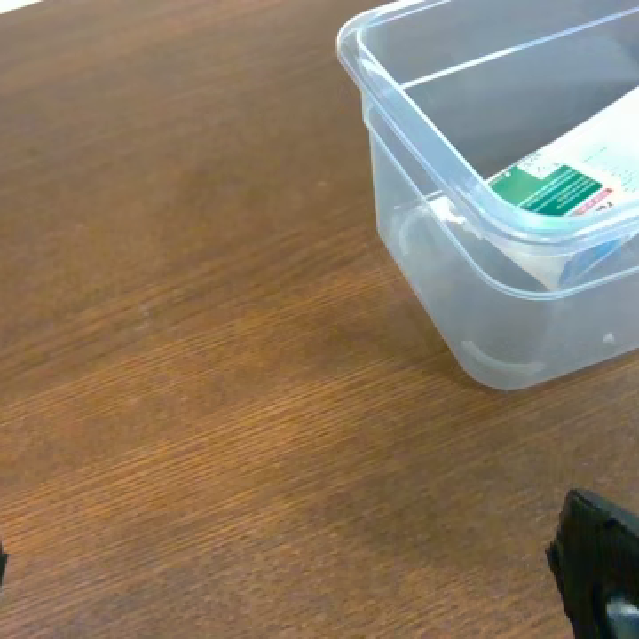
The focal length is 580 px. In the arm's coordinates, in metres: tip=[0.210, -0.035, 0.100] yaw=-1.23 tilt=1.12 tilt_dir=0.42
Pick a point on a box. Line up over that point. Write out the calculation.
Box: pixel (483, 73)
Going straight down, the gripper lands at: (329, 637)
Offset right in the image ≈ 0.080 m
Offset up in the image ≈ 0.203 m
Image right, in the arm's axes = (cos(yaw), sin(yaw)) = (cos(-1.23), sin(-1.23)) = (0.334, -0.942)
Image up, in the arm's axes = (-sin(yaw), cos(yaw)) = (0.942, 0.334)
Move = offset right × image right + offset up × image up = 0.080 × (0.334, -0.942) + 0.203 × (0.942, 0.334) = (0.218, -0.008) m
Goal = tip + move = (0.210, -0.035) + (0.218, -0.008) = (0.428, -0.043) m
Length of the move = √(0.218² + (-0.008)²) = 0.218 m
Lined up already (within 0.02 m)? 0.218 ≥ 0.02, so no
